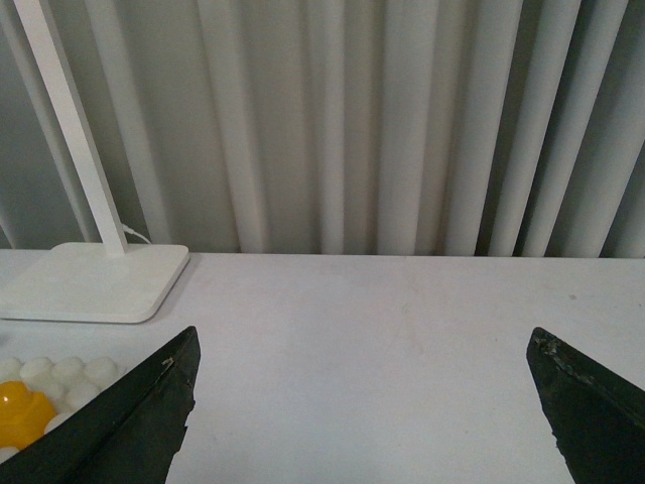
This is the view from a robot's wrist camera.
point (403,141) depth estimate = 54.5 centimeters.
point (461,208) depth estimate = 59.6 centimeters.
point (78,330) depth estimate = 47.1 centimeters.
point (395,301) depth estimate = 50.8 centimeters.
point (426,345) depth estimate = 44.0 centimeters.
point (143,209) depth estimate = 63.2 centimeters.
